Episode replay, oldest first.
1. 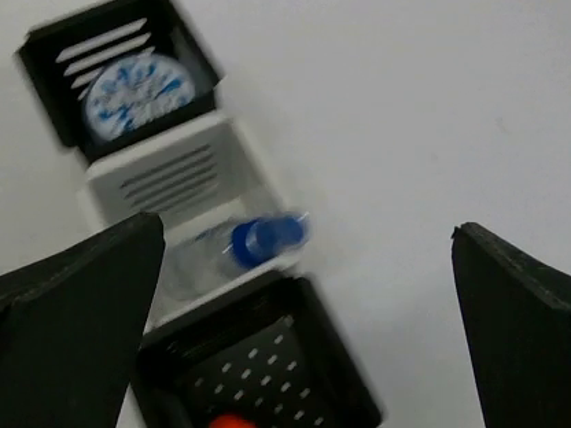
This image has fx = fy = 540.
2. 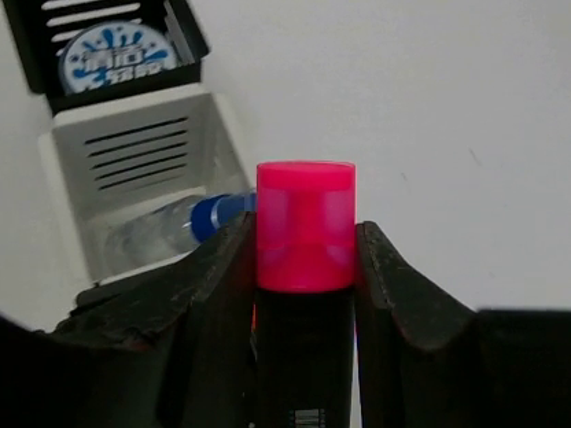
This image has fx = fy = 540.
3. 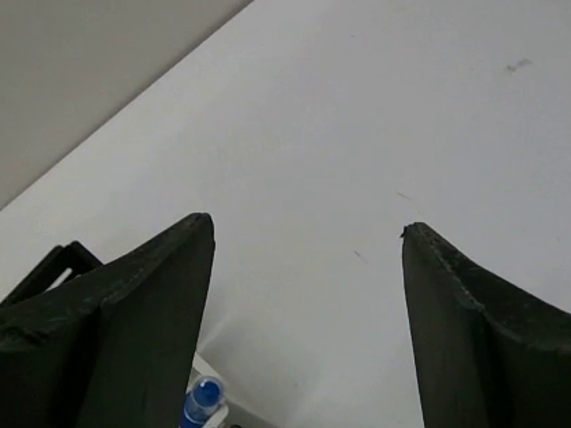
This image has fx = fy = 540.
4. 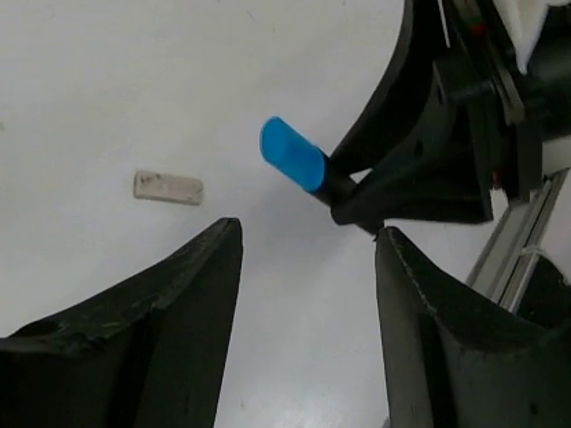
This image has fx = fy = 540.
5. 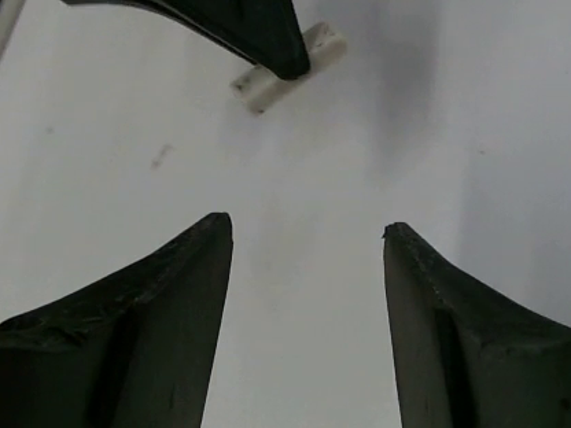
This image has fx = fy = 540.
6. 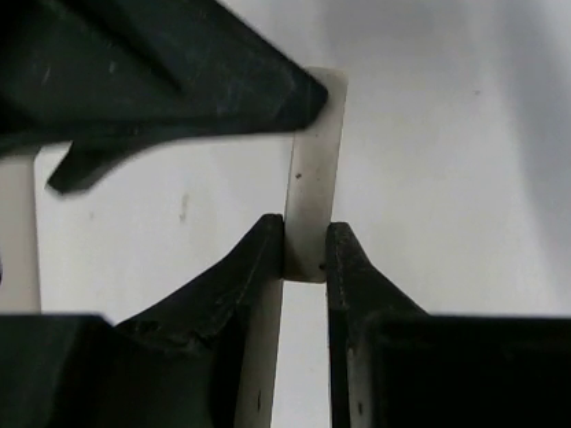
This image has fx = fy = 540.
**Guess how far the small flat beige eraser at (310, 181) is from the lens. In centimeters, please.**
About 13.7 centimeters

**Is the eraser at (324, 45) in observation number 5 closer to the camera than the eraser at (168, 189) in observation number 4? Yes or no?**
Yes

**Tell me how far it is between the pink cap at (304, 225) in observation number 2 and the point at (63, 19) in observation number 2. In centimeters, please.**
About 23.9 centimeters

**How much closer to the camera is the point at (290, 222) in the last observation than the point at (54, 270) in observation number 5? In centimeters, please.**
35.9 centimeters

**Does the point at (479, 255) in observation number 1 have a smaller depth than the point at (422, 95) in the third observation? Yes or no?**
Yes

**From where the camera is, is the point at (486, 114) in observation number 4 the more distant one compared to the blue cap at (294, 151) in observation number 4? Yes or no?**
No

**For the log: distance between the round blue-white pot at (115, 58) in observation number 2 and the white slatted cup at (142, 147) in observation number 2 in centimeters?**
About 5.8 centimeters

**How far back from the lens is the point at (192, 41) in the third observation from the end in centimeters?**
About 50.9 centimeters

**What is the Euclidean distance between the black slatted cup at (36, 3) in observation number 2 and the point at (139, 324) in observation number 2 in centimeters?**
About 26.3 centimeters

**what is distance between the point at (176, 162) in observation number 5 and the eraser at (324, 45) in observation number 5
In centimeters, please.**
About 25.4 centimeters

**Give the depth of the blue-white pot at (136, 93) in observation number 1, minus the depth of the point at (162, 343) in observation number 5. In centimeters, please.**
21.4 centimeters

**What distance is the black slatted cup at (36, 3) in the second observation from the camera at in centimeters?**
About 28.2 centimeters

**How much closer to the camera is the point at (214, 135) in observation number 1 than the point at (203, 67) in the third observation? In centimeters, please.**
31.8 centimeters

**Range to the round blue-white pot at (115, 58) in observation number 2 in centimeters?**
About 30.0 centimeters

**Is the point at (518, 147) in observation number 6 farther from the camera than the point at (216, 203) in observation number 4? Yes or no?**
No

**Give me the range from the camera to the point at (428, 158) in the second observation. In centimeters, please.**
About 39.5 centimeters

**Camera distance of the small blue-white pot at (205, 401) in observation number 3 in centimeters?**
About 29.0 centimeters

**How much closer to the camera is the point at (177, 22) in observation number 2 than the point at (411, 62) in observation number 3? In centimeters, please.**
23.6 centimeters

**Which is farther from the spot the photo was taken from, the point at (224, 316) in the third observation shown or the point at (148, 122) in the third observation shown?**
The point at (148, 122) in the third observation shown

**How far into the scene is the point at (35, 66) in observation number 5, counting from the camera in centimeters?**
About 62.2 centimeters

